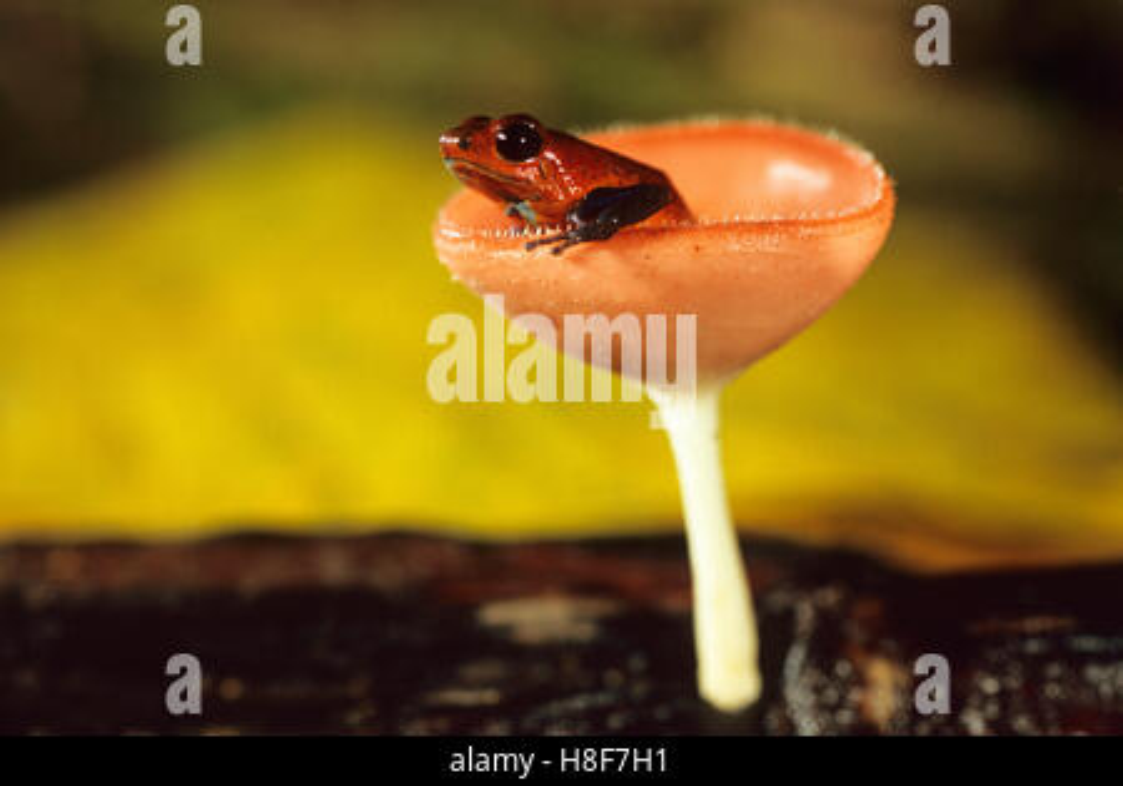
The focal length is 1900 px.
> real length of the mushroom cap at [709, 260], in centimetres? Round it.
3
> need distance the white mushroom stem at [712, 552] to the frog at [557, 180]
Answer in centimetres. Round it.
3
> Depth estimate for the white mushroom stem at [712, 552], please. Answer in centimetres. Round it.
15
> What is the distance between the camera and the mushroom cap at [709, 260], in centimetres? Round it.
13
